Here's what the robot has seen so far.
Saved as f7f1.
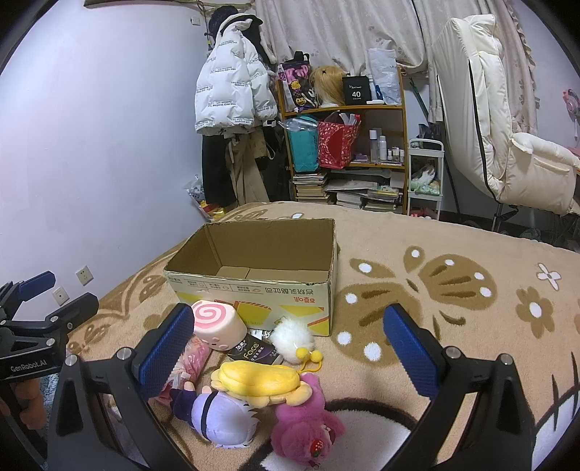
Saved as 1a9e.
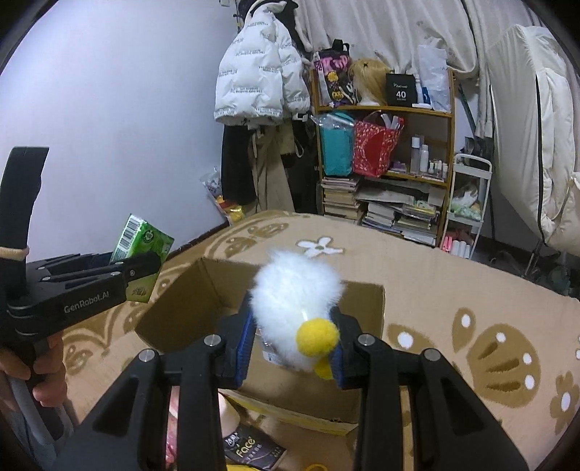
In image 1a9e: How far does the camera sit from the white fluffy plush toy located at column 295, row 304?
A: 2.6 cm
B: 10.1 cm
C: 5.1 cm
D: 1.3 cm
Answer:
B
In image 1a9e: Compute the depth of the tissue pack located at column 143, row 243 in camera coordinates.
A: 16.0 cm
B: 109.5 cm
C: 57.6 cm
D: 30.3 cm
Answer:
A
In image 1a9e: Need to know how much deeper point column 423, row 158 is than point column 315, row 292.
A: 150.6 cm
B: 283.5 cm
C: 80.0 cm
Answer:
C
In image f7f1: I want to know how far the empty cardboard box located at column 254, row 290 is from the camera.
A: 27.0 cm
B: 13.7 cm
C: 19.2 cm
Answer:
A
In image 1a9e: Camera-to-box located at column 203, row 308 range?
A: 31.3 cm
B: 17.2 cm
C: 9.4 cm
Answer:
A
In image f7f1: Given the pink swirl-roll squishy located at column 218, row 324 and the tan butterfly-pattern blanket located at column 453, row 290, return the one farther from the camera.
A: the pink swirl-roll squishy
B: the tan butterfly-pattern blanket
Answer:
B
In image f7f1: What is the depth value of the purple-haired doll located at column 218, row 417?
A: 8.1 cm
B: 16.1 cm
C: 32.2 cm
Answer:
B
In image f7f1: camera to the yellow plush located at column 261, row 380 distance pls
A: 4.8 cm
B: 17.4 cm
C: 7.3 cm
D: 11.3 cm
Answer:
B
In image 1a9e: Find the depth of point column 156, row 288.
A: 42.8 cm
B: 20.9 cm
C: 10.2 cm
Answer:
A
